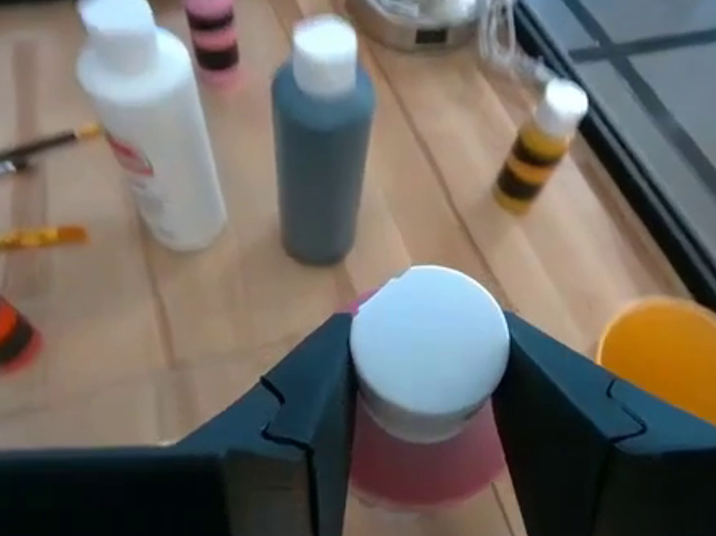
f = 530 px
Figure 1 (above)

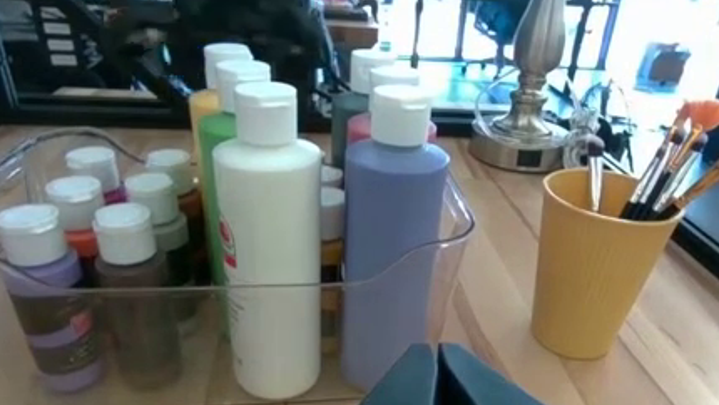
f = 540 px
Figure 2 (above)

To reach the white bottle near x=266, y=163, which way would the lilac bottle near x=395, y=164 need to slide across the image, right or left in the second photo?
left

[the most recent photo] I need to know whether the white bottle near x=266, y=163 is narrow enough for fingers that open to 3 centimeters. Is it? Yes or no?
no

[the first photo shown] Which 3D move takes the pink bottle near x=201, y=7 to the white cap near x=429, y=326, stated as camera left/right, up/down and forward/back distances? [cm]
right 13.4, down 18.1, back 27.0

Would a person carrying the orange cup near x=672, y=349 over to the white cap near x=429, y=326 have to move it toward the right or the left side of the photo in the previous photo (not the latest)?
left

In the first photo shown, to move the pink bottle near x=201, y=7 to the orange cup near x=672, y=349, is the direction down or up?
down

